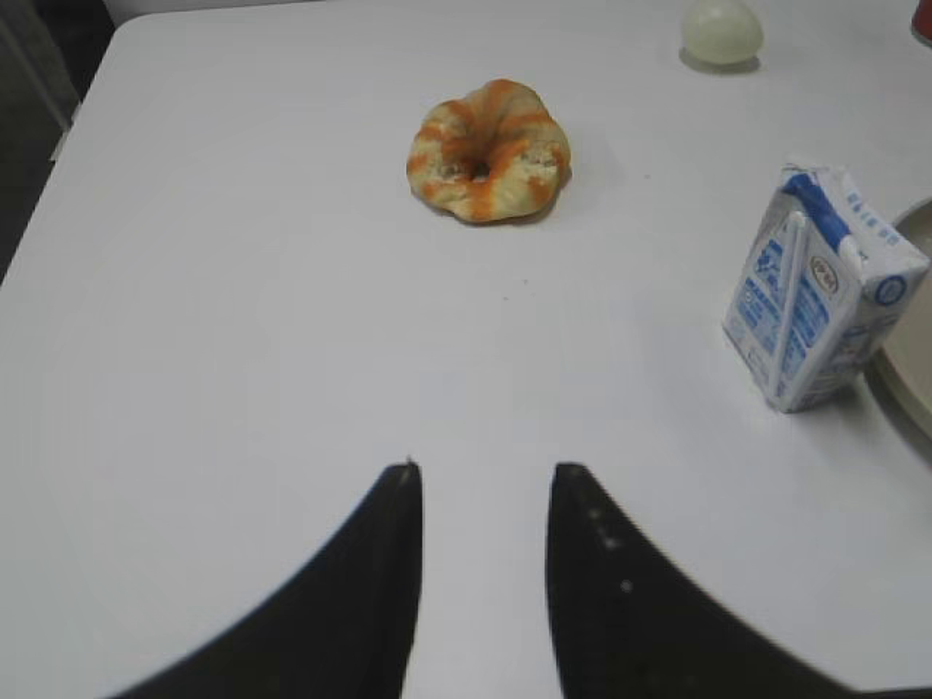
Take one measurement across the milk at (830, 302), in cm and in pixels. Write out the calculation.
Actual size ≈ 6.8 cm
Opposite edges: (746, 258), (887, 333)
Apparent size = √((887 - 746)² + (333 - 258)²) = 160 px
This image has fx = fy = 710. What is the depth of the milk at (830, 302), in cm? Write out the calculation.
Depth = focal length × actual size / apparent size = 710 × 6.8 / 160 = 30.2 cm
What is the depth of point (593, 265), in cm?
41.5
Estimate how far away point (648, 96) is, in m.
0.515
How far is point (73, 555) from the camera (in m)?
0.321
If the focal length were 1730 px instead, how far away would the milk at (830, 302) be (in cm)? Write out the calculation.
Depth = focal length × actual size / apparent size = 1730 × 6.8 / 160 = 73.5 cm
